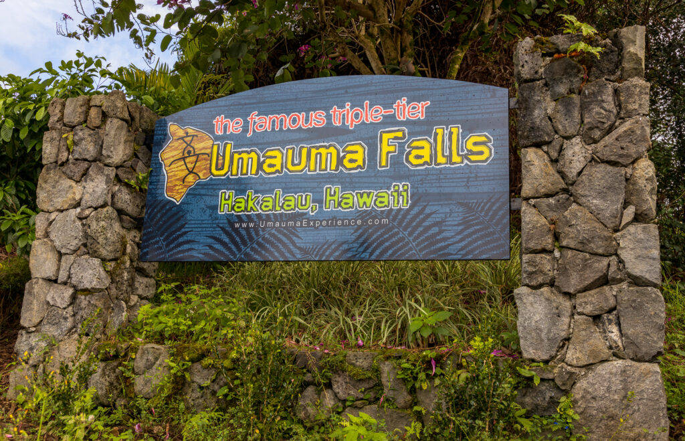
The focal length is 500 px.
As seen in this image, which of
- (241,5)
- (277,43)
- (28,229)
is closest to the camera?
(241,5)

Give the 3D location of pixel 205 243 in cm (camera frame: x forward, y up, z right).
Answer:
(405, -19, -112)

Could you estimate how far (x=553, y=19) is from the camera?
6.48 meters

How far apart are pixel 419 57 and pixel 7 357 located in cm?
579

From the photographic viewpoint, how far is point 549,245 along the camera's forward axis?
3113 millimetres

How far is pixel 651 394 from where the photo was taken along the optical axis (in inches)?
111

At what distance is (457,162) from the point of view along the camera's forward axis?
11.9ft

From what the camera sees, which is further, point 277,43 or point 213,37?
point 277,43

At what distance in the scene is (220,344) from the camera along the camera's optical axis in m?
3.69

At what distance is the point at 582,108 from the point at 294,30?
4.84 metres

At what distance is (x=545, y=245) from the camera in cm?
312

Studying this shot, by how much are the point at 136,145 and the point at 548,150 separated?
11.1 feet

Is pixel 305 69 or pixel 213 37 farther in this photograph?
pixel 305 69

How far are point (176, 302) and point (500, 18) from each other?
464cm

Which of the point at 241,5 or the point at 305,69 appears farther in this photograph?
the point at 305,69

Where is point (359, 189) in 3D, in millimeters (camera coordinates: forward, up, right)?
(3779, 239, 130)

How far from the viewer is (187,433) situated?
130 inches

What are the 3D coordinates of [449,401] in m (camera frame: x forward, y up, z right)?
(2.97, -1.08, 0.64)

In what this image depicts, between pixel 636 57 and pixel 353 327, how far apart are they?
260cm

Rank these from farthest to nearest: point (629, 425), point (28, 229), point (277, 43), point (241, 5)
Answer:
1. point (277, 43)
2. point (28, 229)
3. point (241, 5)
4. point (629, 425)

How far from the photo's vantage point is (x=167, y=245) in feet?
13.6

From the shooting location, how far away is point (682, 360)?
3592mm

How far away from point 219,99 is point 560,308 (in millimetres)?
3168
